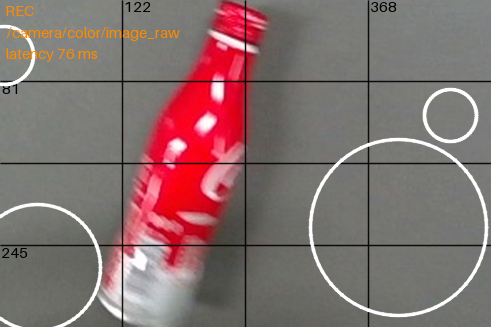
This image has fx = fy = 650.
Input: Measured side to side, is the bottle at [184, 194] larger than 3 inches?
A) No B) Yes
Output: A
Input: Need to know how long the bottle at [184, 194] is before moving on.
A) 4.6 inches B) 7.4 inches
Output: B
